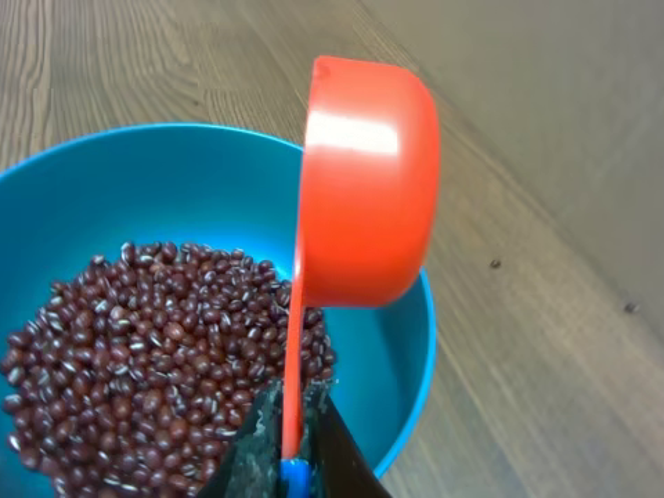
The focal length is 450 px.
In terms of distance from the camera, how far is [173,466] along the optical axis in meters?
0.15

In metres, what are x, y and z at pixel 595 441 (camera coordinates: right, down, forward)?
(0.144, 0.106, 0.254)

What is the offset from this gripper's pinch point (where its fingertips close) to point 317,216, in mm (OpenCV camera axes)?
(3, -41, 2)

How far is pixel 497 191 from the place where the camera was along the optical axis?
0.39 m

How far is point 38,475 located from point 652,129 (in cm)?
37.9

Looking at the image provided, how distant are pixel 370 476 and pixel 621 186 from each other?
1.123ft

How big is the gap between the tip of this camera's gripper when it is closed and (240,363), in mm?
90

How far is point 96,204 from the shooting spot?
19.2 centimetres

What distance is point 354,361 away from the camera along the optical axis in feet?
0.65

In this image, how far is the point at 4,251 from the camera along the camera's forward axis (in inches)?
6.32

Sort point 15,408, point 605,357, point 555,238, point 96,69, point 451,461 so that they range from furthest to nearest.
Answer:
point 96,69, point 555,238, point 605,357, point 451,461, point 15,408

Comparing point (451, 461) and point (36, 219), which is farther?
point (451, 461)

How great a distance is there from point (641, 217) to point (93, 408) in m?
0.35

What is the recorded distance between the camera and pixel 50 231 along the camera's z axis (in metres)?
0.18

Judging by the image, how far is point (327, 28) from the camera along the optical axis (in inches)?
21.20

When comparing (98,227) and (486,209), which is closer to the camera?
(98,227)

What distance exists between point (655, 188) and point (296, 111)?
0.28 m

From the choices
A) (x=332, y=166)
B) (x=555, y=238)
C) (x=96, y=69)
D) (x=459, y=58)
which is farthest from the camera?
(x=459, y=58)

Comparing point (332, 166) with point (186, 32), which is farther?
point (186, 32)

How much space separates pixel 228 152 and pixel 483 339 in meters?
0.19

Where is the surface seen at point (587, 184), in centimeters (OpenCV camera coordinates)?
(19.4, -4.9, 35.3)

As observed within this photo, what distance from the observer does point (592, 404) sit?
10.59 inches

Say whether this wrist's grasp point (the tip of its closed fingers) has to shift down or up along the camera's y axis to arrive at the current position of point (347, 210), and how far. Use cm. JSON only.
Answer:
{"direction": "up", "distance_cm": 4.3}

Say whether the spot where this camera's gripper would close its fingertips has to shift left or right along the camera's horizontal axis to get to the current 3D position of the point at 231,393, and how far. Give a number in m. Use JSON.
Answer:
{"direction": "left", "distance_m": 0.033}

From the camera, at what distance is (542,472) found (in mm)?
236

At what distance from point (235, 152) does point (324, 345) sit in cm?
9.7

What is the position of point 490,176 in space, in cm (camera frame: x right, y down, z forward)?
(13.7, -6.3, 40.0)
